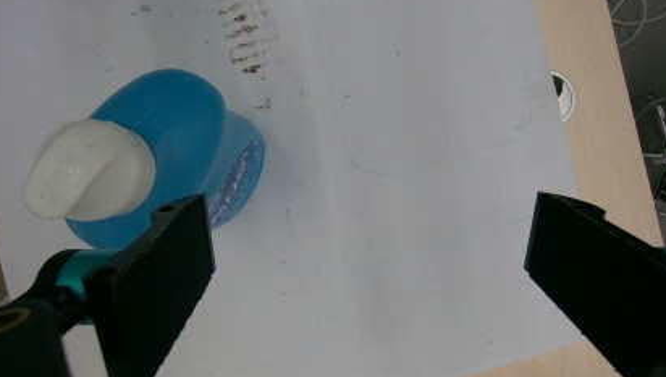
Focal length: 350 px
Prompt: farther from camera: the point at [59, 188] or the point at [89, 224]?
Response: point at [89, 224]

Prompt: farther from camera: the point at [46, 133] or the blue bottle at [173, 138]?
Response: point at [46, 133]

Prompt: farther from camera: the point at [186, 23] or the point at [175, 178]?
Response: point at [186, 23]

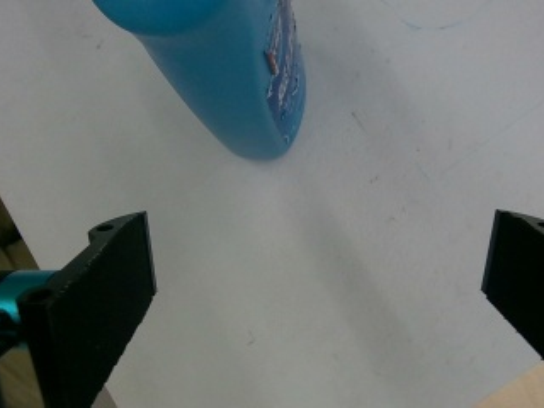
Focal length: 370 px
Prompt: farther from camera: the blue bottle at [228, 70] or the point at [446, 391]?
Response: point at [446, 391]

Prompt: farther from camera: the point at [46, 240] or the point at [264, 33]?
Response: point at [46, 240]

